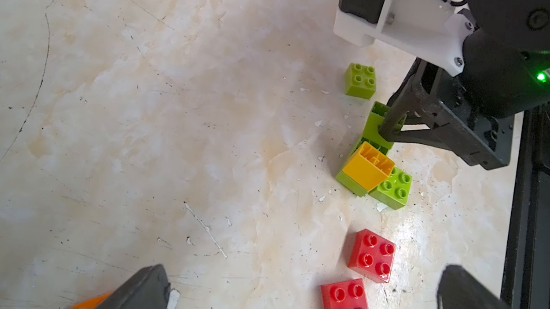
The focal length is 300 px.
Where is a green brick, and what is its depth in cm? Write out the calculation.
Pixel: (392, 192)
Edges: (385, 203), (403, 172)
Apparent size = √((403 − 385)² + (203 − 172)²) = 36 px
True size ≈ 3.4 cm
Distance from the camera = focal length × true size / apparent size = 300 × 3.4 / 36 = 28.3 cm
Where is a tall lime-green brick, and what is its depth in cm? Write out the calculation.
Pixel: (360, 77)
Edges: (360, 64), (360, 97)
Apparent size = 97 − 64 = 33 px
True size ≈ 3.7 cm
Distance from the camera = focal length × true size / apparent size = 300 × 3.7 / 33 = 33.6 cm
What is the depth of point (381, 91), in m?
0.368
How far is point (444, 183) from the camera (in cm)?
32.8
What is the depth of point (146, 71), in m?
0.308
